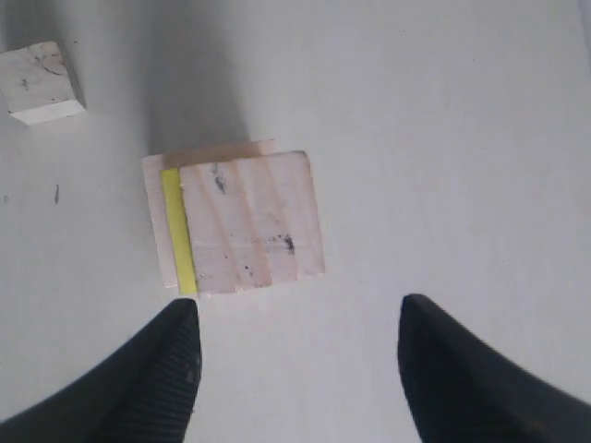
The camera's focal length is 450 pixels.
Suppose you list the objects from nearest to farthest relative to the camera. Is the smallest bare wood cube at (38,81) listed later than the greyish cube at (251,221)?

yes

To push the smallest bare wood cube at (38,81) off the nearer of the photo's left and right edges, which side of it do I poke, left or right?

right

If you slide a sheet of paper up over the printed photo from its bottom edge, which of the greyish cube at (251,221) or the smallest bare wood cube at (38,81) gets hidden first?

the greyish cube

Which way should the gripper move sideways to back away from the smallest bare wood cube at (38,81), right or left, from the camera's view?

right

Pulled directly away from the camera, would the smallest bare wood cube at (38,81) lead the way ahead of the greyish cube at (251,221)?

yes

